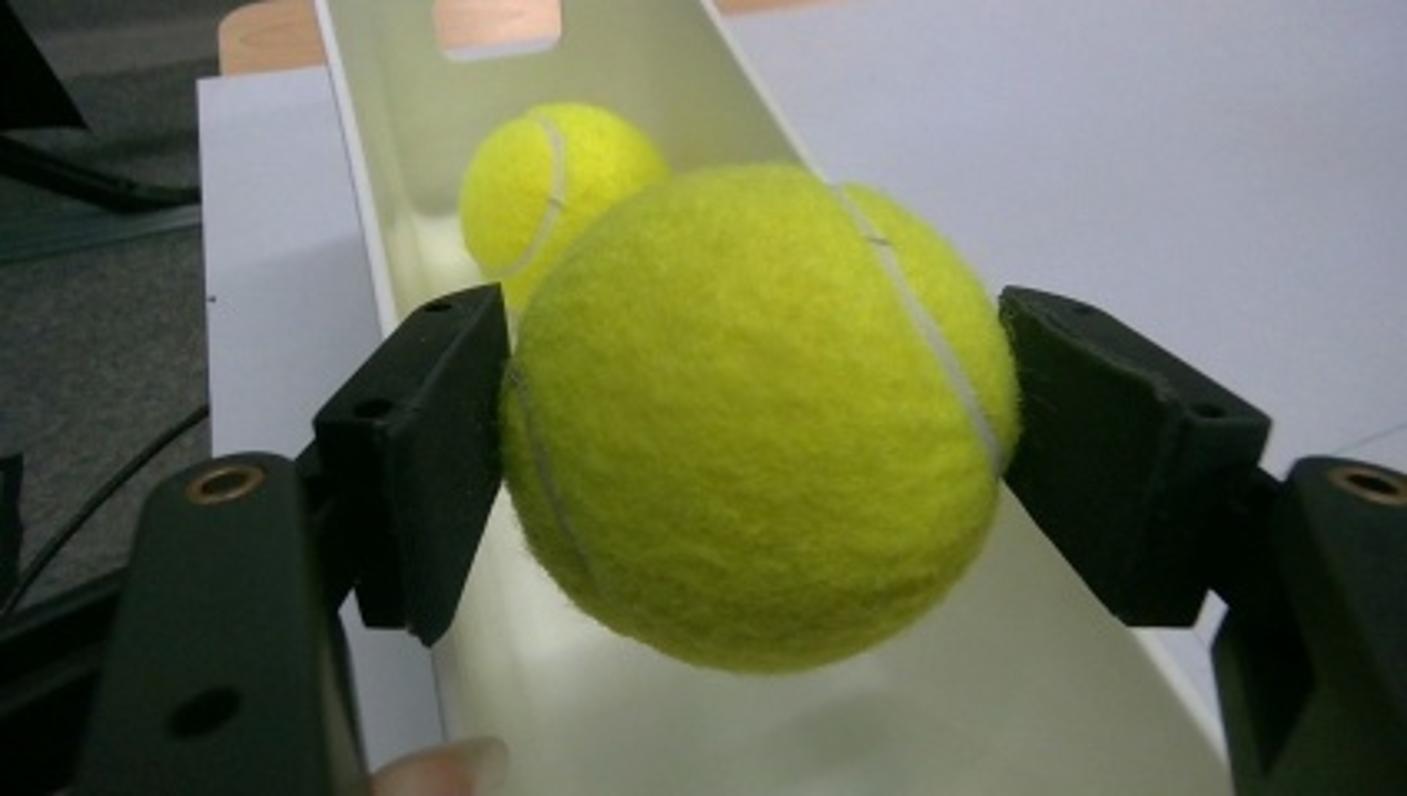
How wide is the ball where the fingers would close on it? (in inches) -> 2.5
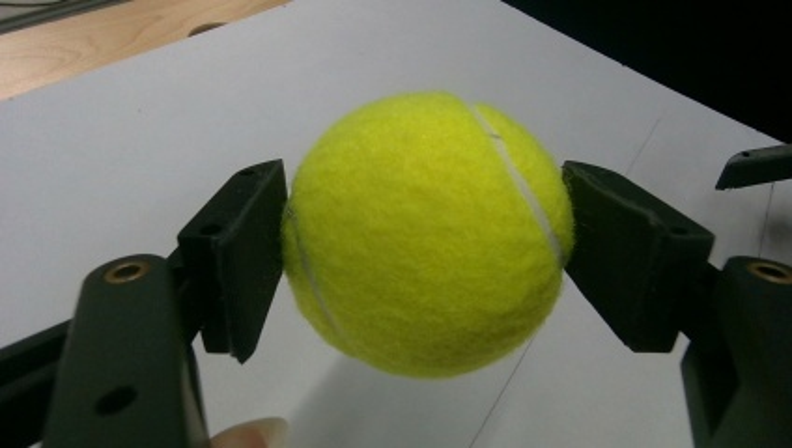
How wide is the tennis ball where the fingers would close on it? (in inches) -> 2.5
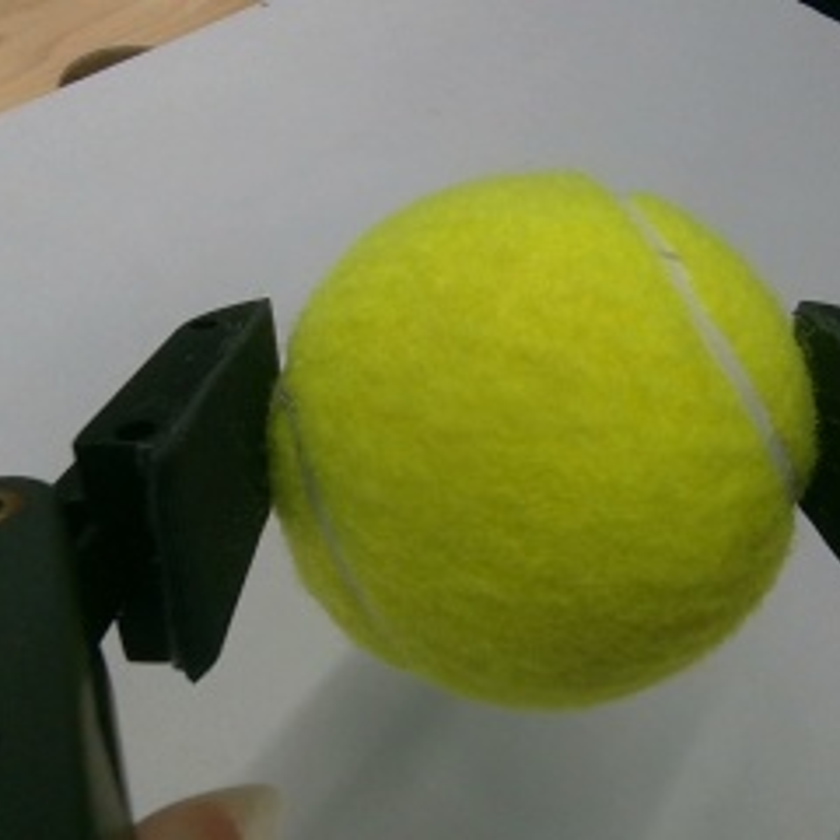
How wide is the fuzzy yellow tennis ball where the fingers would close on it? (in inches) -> 2.5
